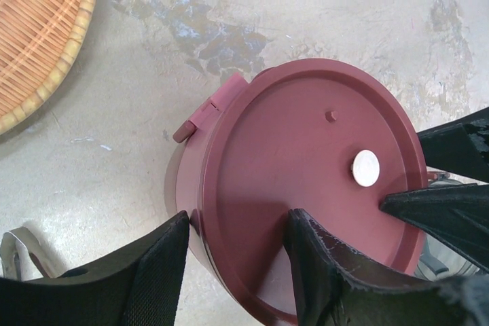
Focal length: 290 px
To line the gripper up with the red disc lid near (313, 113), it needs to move 3.7 cm right.
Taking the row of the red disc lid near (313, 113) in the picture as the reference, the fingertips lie below it.
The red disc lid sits 16.1 cm from the camera.
